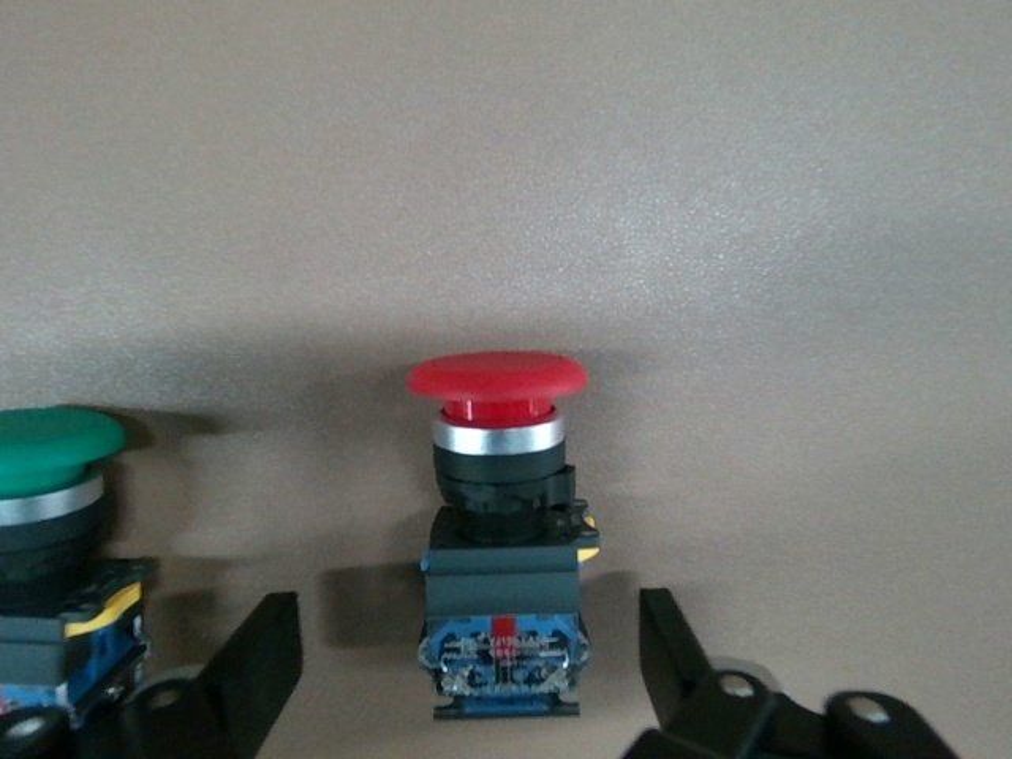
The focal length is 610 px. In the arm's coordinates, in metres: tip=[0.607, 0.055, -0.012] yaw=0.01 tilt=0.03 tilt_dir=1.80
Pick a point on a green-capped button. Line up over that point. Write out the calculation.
Green-capped button: at (48, 443)
Spot straight below the gripper: (469, 604)
Gap right in the image ≈ -0.088 m
Gap up in the image ≈ 0.050 m
Image right, in the arm's axes = (cos(yaw), sin(yaw)) = (cos(0.01), sin(0.01)) = (1.000, 0.010)
Image up, in the arm's axes = (-sin(yaw), cos(yaw)) = (-0.010, 1.000)
Move = gap right × image right + gap up × image up = -0.088 × (1.000, 0.010) + 0.050 × (-0.010, 1.000) = (-0.088, 0.049) m
Target = tip + move = (0.607, 0.055) + (-0.088, 0.049) = (0.519, 0.104) m
Length of the move = √((-0.088)² + 0.049²) = 0.101 m
Lined up before the move (within 0.02 m)? 0.101 ≥ 0.02, so no
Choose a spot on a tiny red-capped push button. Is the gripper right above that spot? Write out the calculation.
Tiny red-capped push button: at (503, 388)
Spot straight below the gripper: (469, 604)
Gap right in the image ≈ 0.011 m
Gap up in the image ≈ 0.061 m
Image right, in the arm's axes = (cos(yaw), sin(yaw)) = (cos(0.01), sin(0.01)) = (1.000, 0.010)
Image up, in the arm's axes = (-sin(yaw), cos(yaw)) = (-0.010, 1.000)
Move = gap right × image right + gap up × image up = 0.011 × (1.000, 0.010) + 0.061 × (-0.010, 1.000) = (0.010, 0.061) m
Target = tip + move = (0.607, 0.055) + (0.010, 0.061) = (0.617, 0.116) m
Length of the move = √(0.010² + 0.061²) = 0.062 m
Lined up (within 0.02 m)? 0.062 ≥ 0.02, so no
